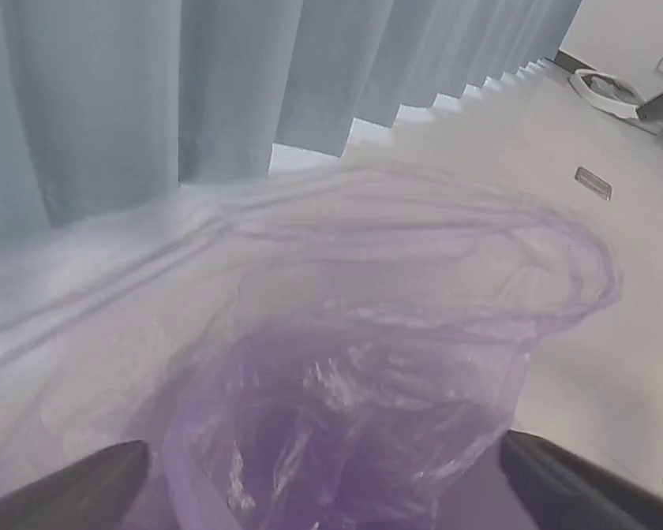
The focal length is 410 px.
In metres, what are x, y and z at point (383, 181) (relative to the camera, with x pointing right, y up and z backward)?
(0.095, 0.153, -0.739)

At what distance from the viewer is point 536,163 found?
3.247ft

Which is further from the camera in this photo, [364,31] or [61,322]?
[364,31]

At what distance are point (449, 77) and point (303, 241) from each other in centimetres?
70.7

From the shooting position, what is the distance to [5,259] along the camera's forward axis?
30.2 centimetres

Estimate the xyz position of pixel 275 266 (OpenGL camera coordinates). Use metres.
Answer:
(-0.074, -0.002, -0.542)

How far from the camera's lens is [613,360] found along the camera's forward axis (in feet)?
1.881

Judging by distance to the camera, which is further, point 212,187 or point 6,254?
point 212,187

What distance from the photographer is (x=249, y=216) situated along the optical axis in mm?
584

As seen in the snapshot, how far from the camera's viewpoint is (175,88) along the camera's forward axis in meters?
0.316

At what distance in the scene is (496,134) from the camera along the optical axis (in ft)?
3.421

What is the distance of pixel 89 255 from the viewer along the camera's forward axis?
0.422 meters

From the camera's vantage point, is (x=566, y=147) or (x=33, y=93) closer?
(x=33, y=93)

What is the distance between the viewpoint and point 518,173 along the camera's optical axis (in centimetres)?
92.1

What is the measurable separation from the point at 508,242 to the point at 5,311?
0.747 m

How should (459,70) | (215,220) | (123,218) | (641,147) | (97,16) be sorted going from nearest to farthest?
(97,16) < (123,218) < (215,220) < (459,70) < (641,147)

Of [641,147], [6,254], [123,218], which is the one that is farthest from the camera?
[641,147]

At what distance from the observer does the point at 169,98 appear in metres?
0.315

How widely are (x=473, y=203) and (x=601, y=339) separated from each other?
1.117 ft

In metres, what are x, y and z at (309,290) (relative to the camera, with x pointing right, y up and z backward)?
(-0.028, -0.033, -0.526)

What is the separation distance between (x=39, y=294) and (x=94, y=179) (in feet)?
0.478

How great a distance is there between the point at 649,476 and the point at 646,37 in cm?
218.6

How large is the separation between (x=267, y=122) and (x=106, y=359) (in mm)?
329
